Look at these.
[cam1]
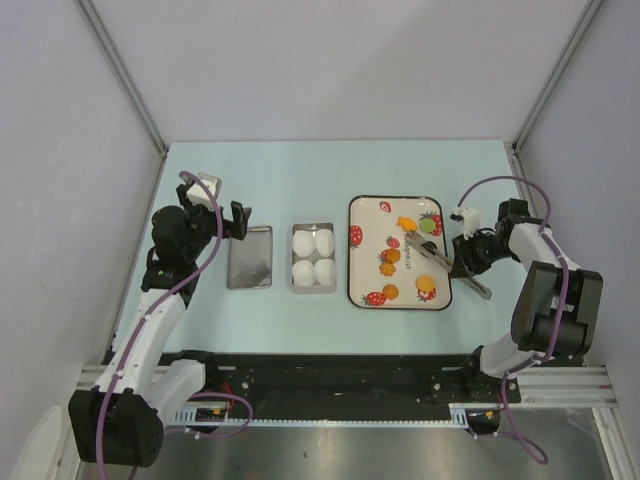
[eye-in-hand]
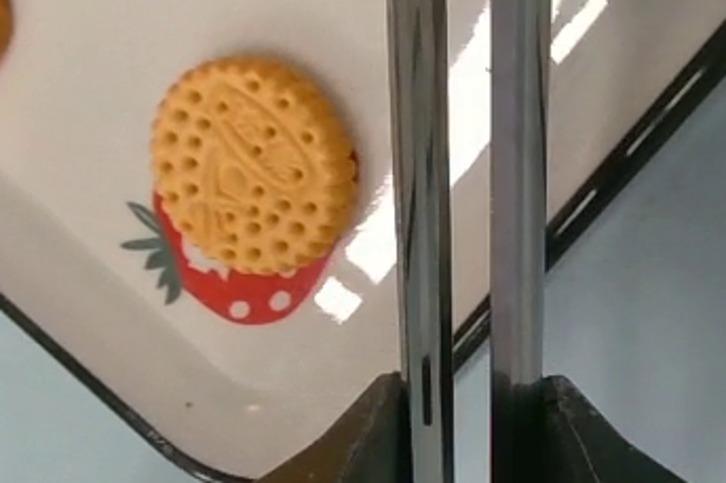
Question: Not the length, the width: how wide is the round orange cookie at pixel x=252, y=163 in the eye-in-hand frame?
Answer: 1.9 inches

